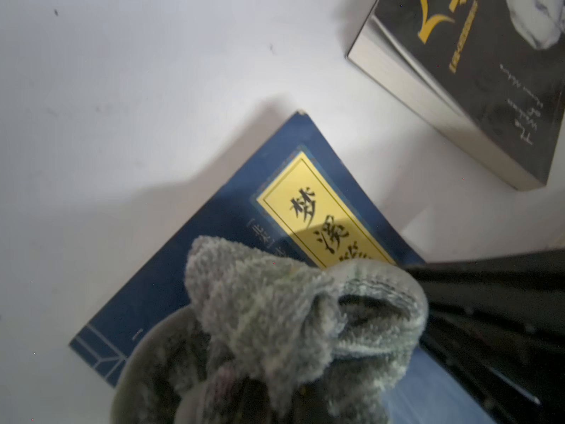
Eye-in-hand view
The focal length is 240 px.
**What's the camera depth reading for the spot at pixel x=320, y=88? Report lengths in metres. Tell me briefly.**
About 0.13 meters.

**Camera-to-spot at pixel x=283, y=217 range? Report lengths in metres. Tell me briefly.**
Somewhere near 0.12 meters.

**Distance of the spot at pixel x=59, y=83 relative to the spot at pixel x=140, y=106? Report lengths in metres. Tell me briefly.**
roughly 0.03 meters

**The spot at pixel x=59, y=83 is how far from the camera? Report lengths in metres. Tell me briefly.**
0.10 meters from the camera.

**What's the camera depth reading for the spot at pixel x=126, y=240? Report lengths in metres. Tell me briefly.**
Roughly 0.10 meters.

